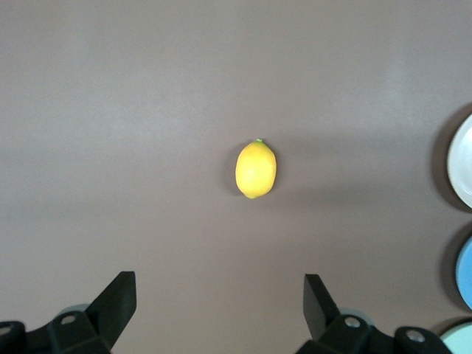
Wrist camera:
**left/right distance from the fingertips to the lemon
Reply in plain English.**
About 3.7 centimeters right.

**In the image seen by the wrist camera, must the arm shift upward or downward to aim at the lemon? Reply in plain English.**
Up.

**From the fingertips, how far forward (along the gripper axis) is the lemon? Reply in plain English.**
Roughly 27.1 centimeters ahead of the tips.

